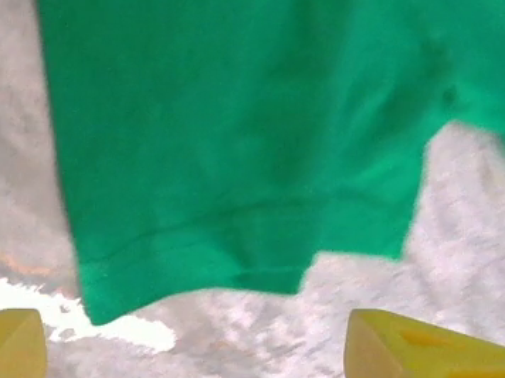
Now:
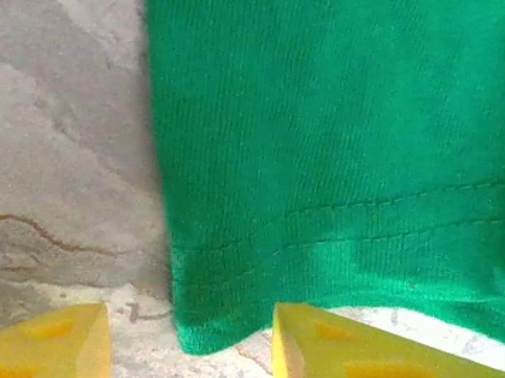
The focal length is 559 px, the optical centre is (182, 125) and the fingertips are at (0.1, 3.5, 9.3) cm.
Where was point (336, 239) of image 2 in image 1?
[207, 235]
